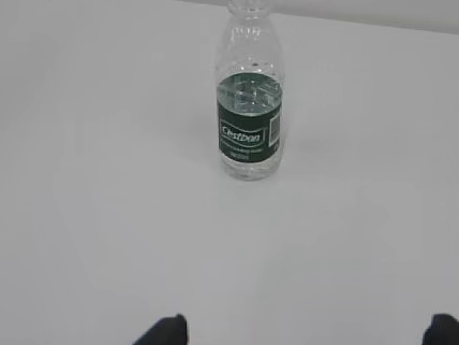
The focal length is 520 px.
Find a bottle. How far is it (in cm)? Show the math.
Location: (250, 63)
Opposite edges: (217, 82), (283, 82)
Apparent span = 283 - 217 = 66 px
Actual span ~ 5.5 cm
Distance = focal length * actual span / apparent span = 520 * 5.5 / 66 = 43.3 cm
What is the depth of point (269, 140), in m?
0.47
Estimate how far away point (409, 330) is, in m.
0.40
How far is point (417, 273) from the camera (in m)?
0.44
